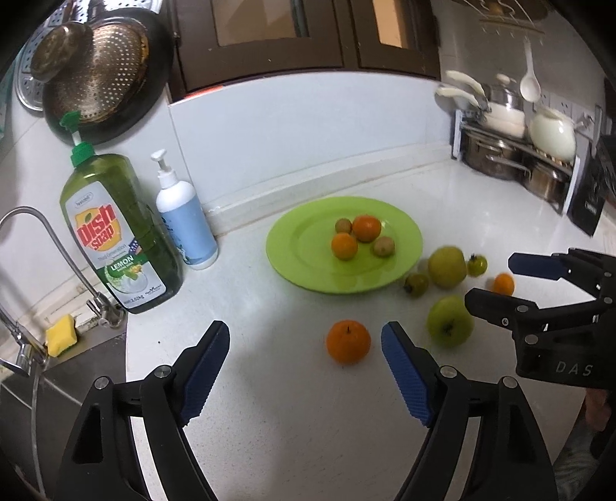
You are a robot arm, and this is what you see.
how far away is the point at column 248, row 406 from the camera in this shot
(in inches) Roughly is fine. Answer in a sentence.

The camera sees the point at column 248, row 406 at a depth of 7 in.

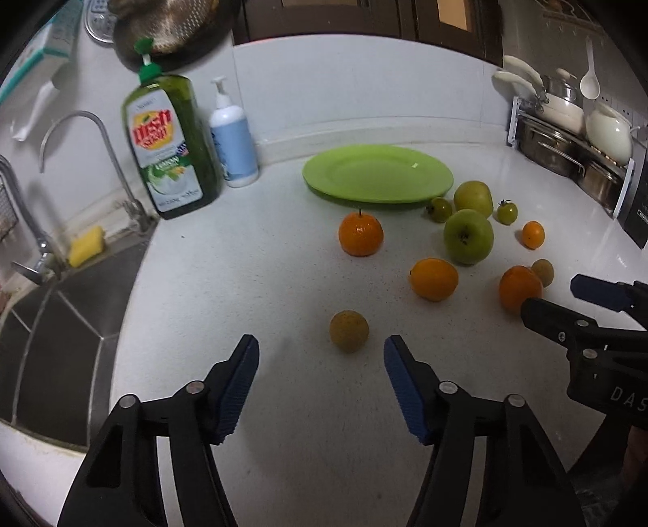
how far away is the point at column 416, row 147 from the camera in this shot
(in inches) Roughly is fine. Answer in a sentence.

The camera sees the point at column 416, row 147 at a depth of 18 in.

